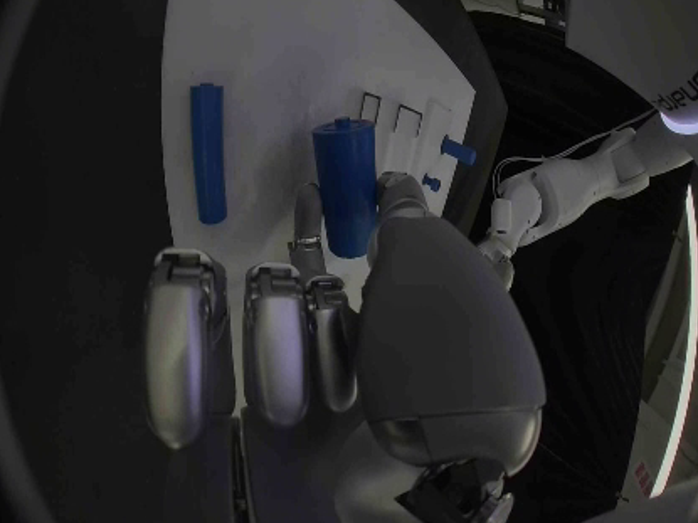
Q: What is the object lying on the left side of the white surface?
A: It is a long, slim blue cylinder.
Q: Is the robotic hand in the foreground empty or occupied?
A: Occupied by an object
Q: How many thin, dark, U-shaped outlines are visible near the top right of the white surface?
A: There are two thin, dark, U-shaped outlines.
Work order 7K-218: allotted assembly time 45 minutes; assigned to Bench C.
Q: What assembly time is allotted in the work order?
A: The allotted assembly time is 45 minutes.
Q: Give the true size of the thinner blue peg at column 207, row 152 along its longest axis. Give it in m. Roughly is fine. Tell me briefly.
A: Around 0.05 metres long.
